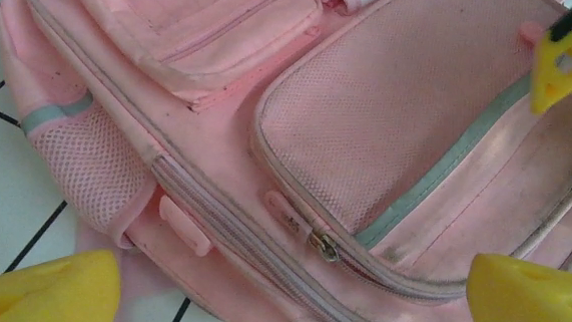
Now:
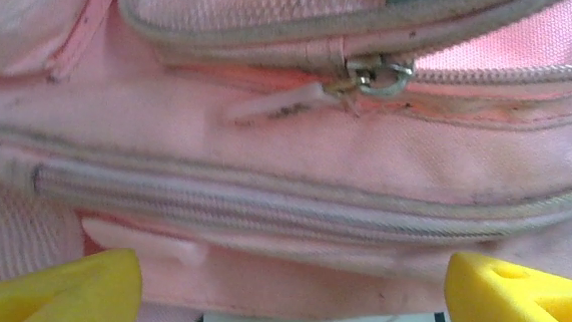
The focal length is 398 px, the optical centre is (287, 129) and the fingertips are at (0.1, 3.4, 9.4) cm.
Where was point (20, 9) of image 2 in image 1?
[203, 72]
